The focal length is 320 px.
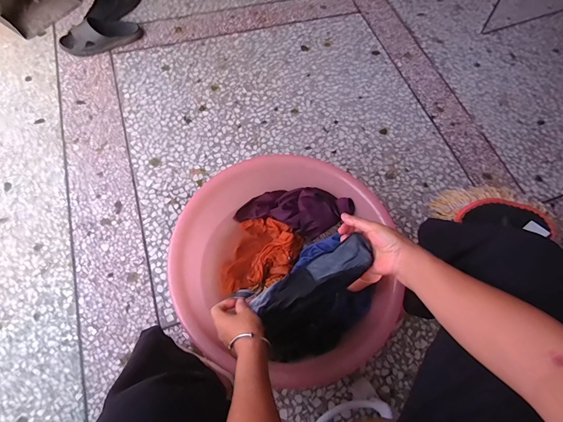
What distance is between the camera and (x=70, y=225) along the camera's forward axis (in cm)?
86.3

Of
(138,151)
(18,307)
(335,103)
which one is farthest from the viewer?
(335,103)

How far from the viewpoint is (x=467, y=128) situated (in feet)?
3.73

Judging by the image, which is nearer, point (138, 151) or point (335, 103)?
point (138, 151)

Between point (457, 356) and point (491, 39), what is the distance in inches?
56.15

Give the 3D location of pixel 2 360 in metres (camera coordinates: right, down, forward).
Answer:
(-0.639, 0.343, 0.723)

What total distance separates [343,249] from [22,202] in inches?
35.28

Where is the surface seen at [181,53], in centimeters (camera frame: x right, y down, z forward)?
(-36.9, -58.4, 118.4)

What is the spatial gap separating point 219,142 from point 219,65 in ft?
1.14

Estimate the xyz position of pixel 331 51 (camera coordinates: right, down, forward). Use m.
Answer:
(0.192, -0.618, 1.254)

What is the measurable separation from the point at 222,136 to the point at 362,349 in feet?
2.40

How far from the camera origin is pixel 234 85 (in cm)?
113.3

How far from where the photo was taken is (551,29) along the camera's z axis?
55.37 inches

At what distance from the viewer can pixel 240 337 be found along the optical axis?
1.519ft

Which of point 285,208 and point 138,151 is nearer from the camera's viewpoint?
point 285,208

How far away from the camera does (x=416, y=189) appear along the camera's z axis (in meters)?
1.01

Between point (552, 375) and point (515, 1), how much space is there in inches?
68.36

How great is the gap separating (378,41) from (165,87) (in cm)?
85.0

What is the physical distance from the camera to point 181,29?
1.25m

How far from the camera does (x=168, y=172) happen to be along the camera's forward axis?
956 mm

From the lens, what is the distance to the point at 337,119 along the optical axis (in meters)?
1.11

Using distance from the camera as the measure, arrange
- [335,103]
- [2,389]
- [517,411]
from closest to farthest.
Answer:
1. [517,411]
2. [2,389]
3. [335,103]

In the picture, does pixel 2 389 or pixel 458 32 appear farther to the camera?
pixel 458 32
